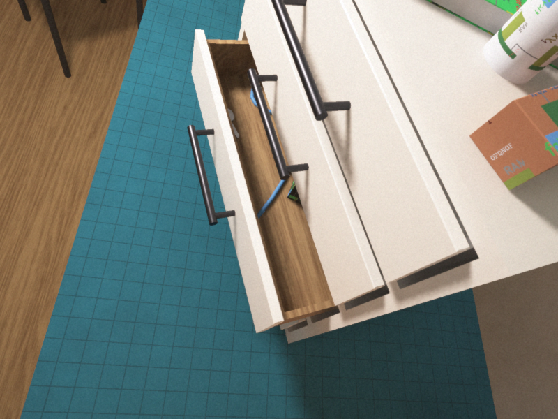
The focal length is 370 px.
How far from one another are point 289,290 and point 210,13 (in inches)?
26.91

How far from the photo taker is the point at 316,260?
0.527 metres

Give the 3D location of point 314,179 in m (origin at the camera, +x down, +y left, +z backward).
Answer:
(-0.033, -0.038, -0.398)

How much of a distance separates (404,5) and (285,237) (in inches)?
12.69

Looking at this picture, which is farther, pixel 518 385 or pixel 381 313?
pixel 518 385

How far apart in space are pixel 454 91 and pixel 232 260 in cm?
44.2

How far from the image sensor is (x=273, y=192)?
1.799ft

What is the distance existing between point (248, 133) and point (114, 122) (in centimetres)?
26.4

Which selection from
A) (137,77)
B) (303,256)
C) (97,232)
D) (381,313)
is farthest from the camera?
(137,77)

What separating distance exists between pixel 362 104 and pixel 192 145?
0.269 m

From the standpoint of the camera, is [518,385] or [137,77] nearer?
[137,77]

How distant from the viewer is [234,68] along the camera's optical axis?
610 mm

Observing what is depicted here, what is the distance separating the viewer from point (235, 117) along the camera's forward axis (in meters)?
0.592

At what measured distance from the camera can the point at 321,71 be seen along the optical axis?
1.155 ft

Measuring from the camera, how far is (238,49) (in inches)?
22.66

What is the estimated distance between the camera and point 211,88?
1.628 ft

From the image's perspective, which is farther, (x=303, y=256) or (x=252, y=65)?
(x=252, y=65)

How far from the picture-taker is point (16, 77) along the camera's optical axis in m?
1.636

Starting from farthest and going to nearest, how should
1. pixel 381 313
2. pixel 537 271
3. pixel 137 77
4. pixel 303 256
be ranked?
pixel 537 271 → pixel 137 77 → pixel 303 256 → pixel 381 313

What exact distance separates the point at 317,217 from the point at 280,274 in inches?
5.28

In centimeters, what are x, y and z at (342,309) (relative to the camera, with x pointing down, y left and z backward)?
(11.1, -7.0, -40.8)

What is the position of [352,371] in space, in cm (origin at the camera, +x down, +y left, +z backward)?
(26.4, -12.0, -59.9)

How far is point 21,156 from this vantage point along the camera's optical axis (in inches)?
59.05
